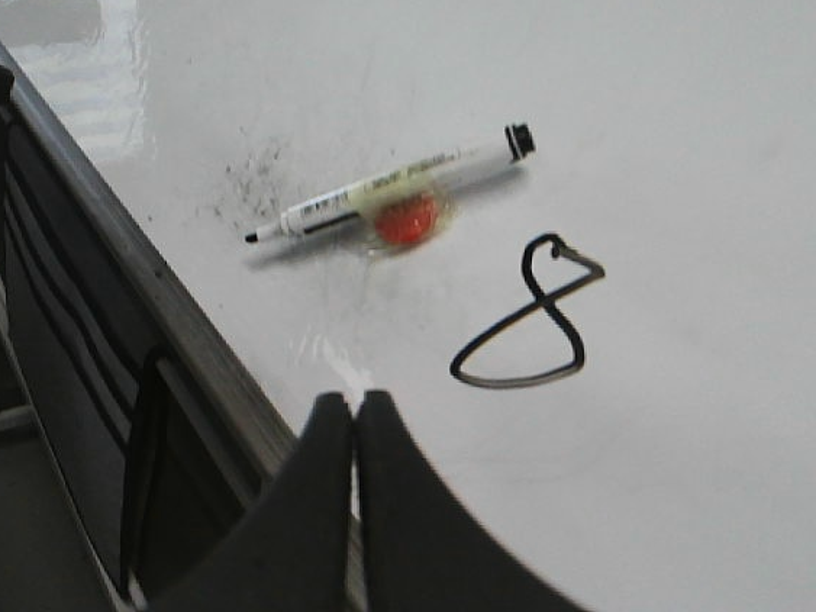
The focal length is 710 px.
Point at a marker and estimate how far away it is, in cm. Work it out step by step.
Location: (457, 168)
Edges: (249, 241), (531, 139)
Span in pixels = sqrt((531 - 249)**2 + (241 - 139)**2) = 300 px
Physical span ~ 13.7 cm
Depth = focal length * physical span / span in pixels = 710 * 13.7 / 300 = 32.4 cm
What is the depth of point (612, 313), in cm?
25.5
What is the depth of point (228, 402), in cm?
30.9
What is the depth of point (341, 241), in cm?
33.3
